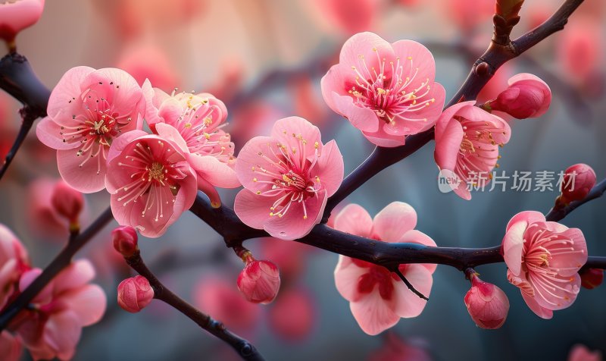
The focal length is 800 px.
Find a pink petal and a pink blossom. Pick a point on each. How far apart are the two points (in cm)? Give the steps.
Pink petal: at (394, 221), depth ≈ 17.8 cm
Pink blossom: at (377, 280), depth ≈ 17.8 cm
Offset across the image ≈ 1.4 cm
Depth offset = 17.8 − 17.8 = 0.0 cm
Distance = √(offset across the image² + depth offset²) = √(1.4² + 0.0²) = 1.4 cm
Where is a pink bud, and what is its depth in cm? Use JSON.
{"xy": [524, 97], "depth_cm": 15.4}
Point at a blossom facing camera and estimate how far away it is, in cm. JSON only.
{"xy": [90, 121], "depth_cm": 15.7}
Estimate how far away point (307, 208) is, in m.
0.15
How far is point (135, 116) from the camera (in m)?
0.15
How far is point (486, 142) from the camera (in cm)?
16.1
